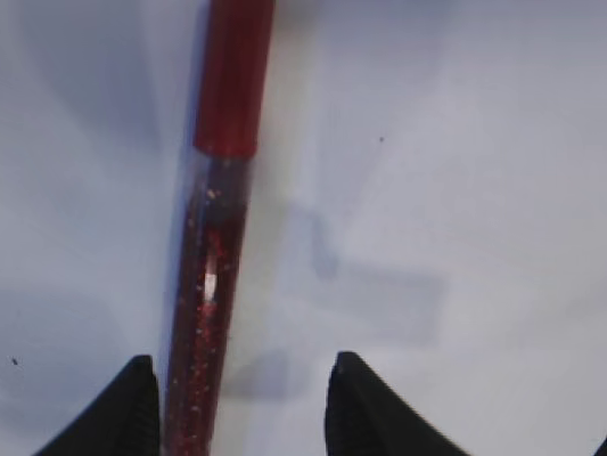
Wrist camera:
How far does the TCP still need to travel forward to reach the level of the red glitter glue tube @ (240, 23) (cm)? Roughly is fine. Don't use digits.

two centimetres

Estimate the sideways and vertical offset of the red glitter glue tube @ (240, 23) from the gripper's line of sight. (Unit: cm) Roughly is fine. Don't use digits.

zero centimetres to the right and seven centimetres up

